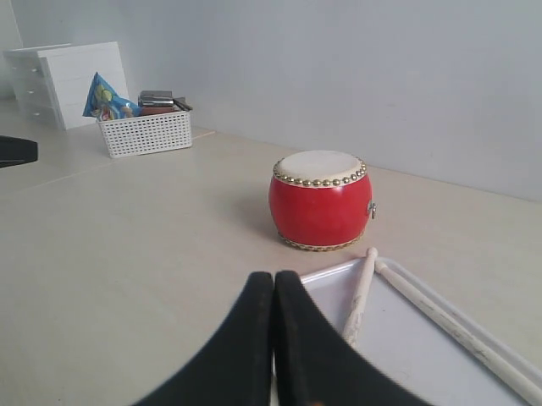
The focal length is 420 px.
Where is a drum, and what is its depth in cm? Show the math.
Position in the image: (323, 206)
Endpoints: (271, 212), (371, 187)
Apparent span = √((371 − 271)² + (212 − 187)²) = 103 px
Actual span ≈ 13.6 cm
Depth = focal length × actual span / apparent span = 420 × 13.6 / 103 = 55.5 cm
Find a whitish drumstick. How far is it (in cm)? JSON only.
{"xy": [472, 344], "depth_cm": 37.6}
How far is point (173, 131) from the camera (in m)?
1.028
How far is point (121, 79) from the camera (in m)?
1.444
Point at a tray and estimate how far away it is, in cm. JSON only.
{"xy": [401, 342], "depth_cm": 39.4}
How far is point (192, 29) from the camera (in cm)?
108.3
